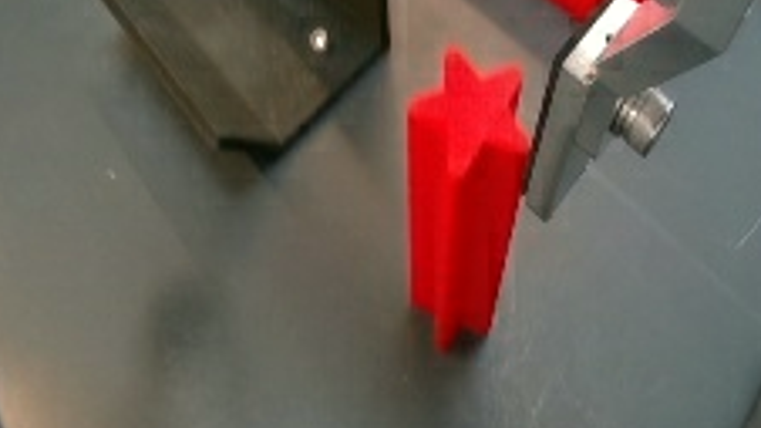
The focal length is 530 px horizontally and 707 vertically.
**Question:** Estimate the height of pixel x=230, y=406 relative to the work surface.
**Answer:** Approximately 0 mm

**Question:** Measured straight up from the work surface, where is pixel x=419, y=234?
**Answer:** Approximately 50 mm

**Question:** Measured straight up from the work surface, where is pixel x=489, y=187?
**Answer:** Approximately 86 mm

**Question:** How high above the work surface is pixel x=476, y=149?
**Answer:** Approximately 100 mm

